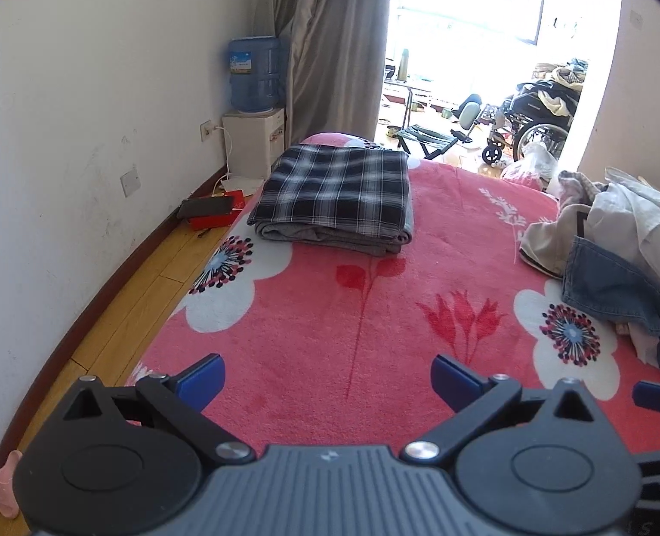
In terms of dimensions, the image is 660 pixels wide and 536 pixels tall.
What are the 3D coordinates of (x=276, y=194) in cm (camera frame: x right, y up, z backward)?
(-8.6, 12.0, -51.1)

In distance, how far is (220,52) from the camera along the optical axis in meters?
1.210

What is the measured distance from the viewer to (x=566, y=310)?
443 mm

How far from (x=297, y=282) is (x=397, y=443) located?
25.0 centimetres

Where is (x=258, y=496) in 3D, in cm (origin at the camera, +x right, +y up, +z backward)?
(-1.2, -4.0, -4.5)

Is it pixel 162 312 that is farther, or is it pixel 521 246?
pixel 162 312

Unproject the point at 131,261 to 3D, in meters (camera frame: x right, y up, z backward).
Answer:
(-0.773, 0.032, -1.086)

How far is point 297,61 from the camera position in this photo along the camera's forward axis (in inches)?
54.11

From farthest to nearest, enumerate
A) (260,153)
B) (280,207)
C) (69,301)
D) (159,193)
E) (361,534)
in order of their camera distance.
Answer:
(260,153) > (159,193) > (69,301) > (280,207) > (361,534)

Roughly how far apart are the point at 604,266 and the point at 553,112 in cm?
174.7

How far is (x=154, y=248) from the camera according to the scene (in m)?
1.206

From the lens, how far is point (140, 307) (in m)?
0.998

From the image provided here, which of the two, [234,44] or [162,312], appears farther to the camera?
[234,44]

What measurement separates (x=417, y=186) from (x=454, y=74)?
2.658 metres

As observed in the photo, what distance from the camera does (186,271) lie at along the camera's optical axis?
113.5 centimetres

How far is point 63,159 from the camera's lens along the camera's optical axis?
0.672 metres

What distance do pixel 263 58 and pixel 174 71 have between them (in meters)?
0.430

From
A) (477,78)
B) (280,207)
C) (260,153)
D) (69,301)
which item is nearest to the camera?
(280,207)

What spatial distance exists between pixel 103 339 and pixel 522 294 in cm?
118.3

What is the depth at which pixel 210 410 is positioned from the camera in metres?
0.305

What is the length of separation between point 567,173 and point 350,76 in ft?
3.951

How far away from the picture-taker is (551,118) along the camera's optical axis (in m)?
1.566

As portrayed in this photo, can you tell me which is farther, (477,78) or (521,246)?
(477,78)
